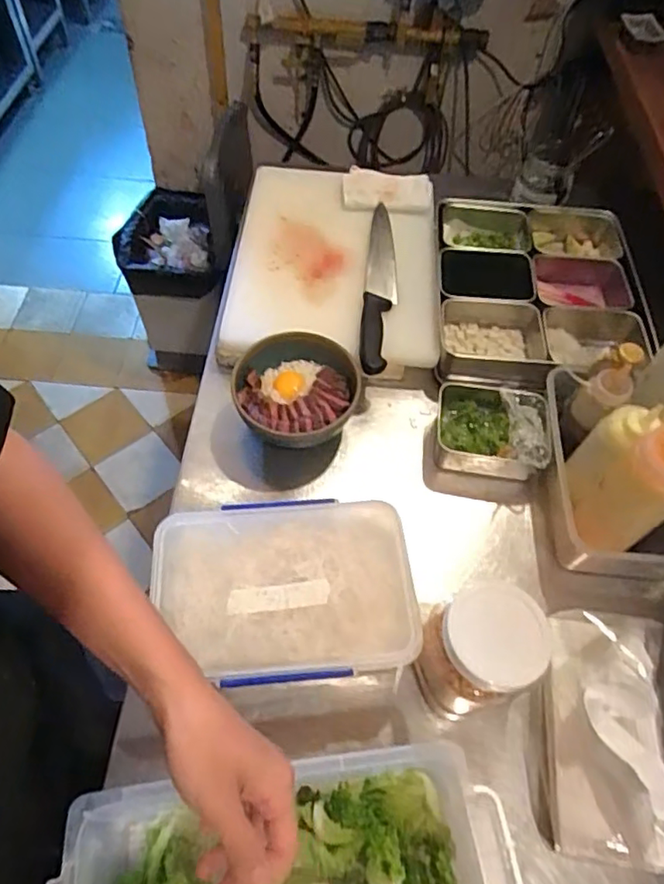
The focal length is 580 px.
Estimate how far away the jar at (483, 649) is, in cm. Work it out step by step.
Endpoints: (415, 670), (548, 619)
Actual size ≈ 13.4 cm
Size in the image = √((548 − 415)² + (670 − 619)²) = 142 px
Depth = focal length × actual size / size in the image = 580 × 13.4 / 142 = 54.7 cm
